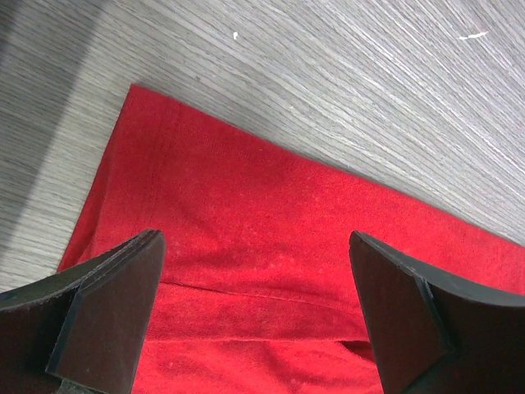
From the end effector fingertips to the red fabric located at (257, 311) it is 0.08 m.
